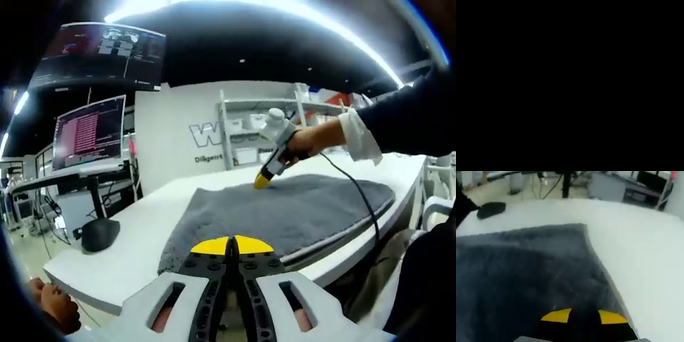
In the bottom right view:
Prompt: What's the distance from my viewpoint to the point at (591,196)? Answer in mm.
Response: 2281 mm

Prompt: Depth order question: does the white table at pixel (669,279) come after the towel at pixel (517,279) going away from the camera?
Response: Yes

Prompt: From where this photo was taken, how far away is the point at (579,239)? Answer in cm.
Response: 20.5 cm

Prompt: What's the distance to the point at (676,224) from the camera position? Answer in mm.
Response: 428 mm

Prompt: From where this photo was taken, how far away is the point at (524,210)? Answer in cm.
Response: 30.0 cm

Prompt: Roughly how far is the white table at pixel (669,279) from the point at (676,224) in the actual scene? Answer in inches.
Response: 20.0 in

